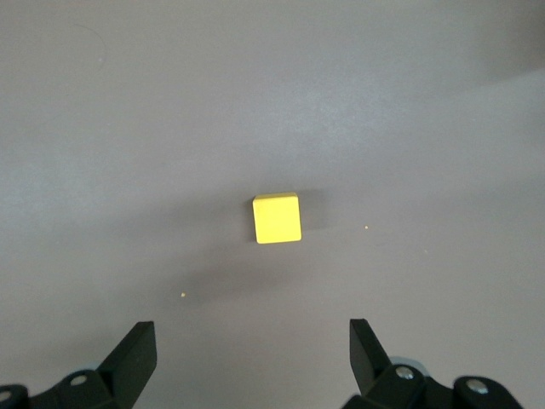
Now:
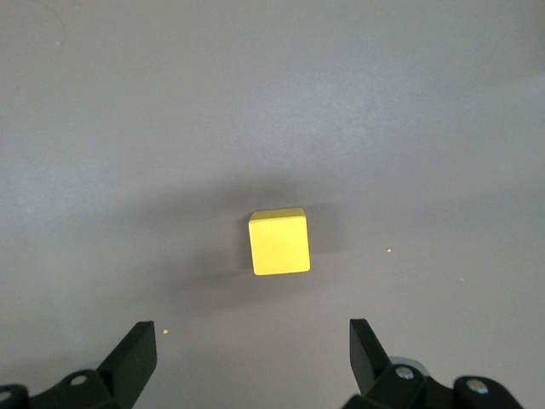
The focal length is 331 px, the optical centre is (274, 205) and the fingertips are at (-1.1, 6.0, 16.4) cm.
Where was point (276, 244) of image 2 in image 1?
[275, 218]
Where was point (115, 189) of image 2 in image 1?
[144, 177]
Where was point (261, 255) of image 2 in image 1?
[262, 227]
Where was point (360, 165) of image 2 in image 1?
[342, 158]
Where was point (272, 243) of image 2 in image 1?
[271, 217]
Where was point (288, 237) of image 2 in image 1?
[284, 213]
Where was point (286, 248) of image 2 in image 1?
[282, 221]
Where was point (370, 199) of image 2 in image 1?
[350, 186]
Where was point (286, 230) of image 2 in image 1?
[282, 207]
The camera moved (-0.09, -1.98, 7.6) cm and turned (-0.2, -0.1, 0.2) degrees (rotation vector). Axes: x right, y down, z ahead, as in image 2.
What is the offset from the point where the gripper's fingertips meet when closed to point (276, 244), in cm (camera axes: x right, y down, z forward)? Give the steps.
In image 1: (275, 218)
Lens distortion: small
With the camera's turn undone = (275, 218) rotated by (0.2, 0.1, -0.2) degrees = (276, 217)
Shift in y = 217 - 244 = -27 px
Pixels from centre = 217 - 205 = 12 px
Depth = (focal length * move down - pixels from centre * move ahead) / shift = (331 * (-1.98) - 12 * 7.6) / (-27) = (-655.38 - 91.2) / (-27) = -746.58 / (-27) = 27.7 cm
Right of the camera = (x - centre x) * depth / focal length = (276 - 274) * 27.7 / 331 = 0.2 cm
Down from the camera = (y - centre y) * depth / focal length = (244 - 205) * 27.7 / 331 = 3.3 cm
Offset = (right, down, depth) - fingertips = (0.2, 3.3, 27.7) - (-1.1, 6.0, 16.4) = (1.3, -2.7, 11.3) cm
Between the fingers? no
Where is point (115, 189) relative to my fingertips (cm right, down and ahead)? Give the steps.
In image 1: (144, 177)
Lens distortion: small
With the camera's turn undone = (144, 177) rotated by (0.2, 0.1, -0.2) degrees = (145, 176)
Shift in x = 145 - 115 = 30 px
Pixels from centre = 145 - 274 = -129 px
Depth = (focal length * move right - pixels from centre * move ahead) / shift = (331 * (-0.09) - (-129) * 7.6) / 30 = (-29.79 - (-980.4)) / 30 = 950.61 / 30 = 31.7 cm
Right of the camera ≈ -15.4 cm
Down from the camera ≈ -1.6 cm
Offset = (right, down, depth) - fingertips = (-15.4, -1.6, 31.7) - (-1.1, 6.0, 16.4) = (-14.3, -7.6, 15.3) cm
Between the fingers? no
